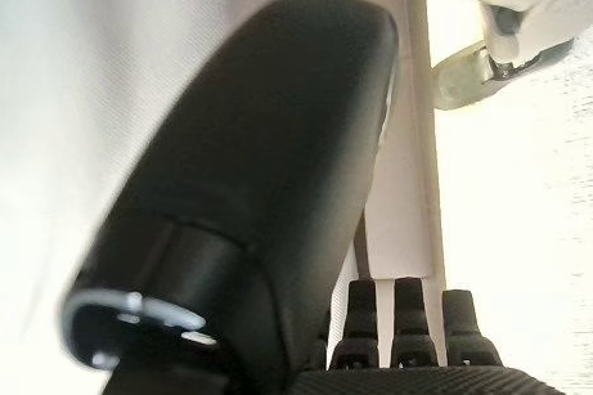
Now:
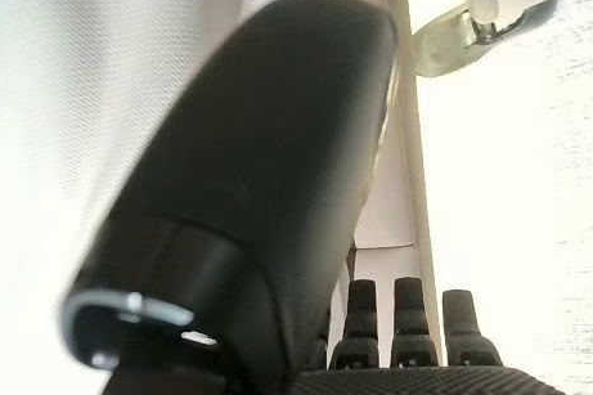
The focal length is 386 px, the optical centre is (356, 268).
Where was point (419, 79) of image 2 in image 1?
[437, 112]
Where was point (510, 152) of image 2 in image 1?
[525, 184]
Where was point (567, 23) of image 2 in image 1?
[584, 61]
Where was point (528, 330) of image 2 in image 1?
[543, 362]
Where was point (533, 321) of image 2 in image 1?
[548, 353]
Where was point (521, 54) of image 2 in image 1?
[537, 90]
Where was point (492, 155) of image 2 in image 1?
[507, 186]
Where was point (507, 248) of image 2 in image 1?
[522, 279]
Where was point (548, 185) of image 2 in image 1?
[564, 218]
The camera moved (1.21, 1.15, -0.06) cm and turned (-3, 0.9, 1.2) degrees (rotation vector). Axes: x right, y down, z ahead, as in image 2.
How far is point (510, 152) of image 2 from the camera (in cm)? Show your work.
In image 1: (525, 184)
Lens distortion: small
Corrected for the turn = (525, 184) rotated by (3, -0.9, -1.2) degrees = (518, 160)
Shift in x = 518 - 510 = 8 px, too small to triangulate
Depth ≈ 58.3 cm
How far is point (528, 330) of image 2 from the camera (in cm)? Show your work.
In image 1: (543, 362)
Lens distortion: small
Corrected for the turn = (543, 362) rotated by (3, -0.9, -1.2) degrees = (535, 336)
Shift in x = 535 - 528 = 7 px, too small to triangulate
Depth ≈ 67.0 cm
